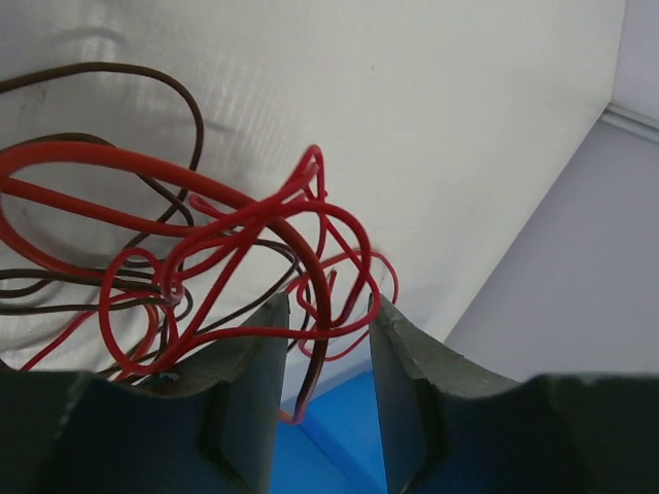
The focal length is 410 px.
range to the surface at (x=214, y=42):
0.10 m
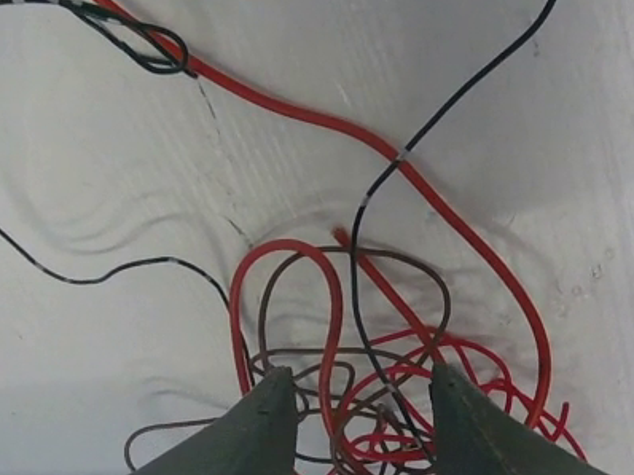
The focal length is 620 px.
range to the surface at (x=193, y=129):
0.19 m
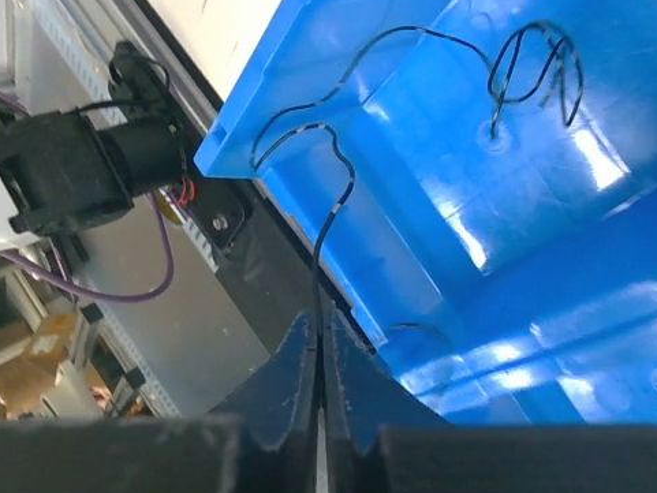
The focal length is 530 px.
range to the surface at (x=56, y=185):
0.37 m
